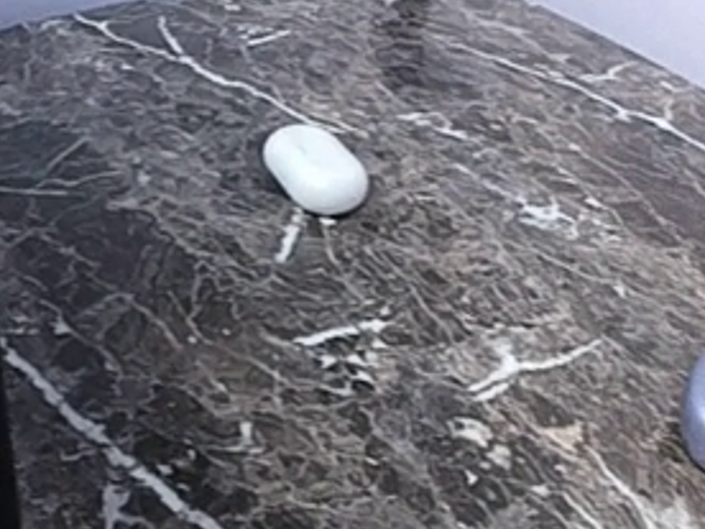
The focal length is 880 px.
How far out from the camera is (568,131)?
1.709 ft

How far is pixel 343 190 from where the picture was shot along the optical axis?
418 millimetres

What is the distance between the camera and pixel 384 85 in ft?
1.818

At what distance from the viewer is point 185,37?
1.987 feet

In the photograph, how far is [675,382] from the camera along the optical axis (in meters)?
0.347

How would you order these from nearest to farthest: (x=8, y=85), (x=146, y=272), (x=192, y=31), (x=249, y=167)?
(x=146, y=272), (x=249, y=167), (x=8, y=85), (x=192, y=31)

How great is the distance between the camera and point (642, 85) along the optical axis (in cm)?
59.8

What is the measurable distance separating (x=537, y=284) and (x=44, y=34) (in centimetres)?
41.3

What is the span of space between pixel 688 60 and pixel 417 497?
49.3 centimetres

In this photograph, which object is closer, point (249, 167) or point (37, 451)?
point (37, 451)

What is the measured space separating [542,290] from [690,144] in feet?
0.678

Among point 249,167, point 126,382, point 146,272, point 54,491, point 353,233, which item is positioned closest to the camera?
point 54,491

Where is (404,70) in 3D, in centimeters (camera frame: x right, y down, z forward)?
(3.7, -12.9, 57.8)

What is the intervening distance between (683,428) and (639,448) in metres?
0.018

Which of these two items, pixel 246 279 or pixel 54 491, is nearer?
pixel 54 491

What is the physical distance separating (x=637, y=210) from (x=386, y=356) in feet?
0.621

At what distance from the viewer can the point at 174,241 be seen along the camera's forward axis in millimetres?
396

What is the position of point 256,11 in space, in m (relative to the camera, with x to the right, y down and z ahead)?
(-0.070, -0.196, 0.657)

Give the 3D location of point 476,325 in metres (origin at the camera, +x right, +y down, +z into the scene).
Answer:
(0.052, 0.025, 0.366)

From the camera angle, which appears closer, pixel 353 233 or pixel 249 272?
pixel 249 272

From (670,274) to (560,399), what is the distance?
4.57 inches

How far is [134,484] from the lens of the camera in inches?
11.07

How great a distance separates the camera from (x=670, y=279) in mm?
404
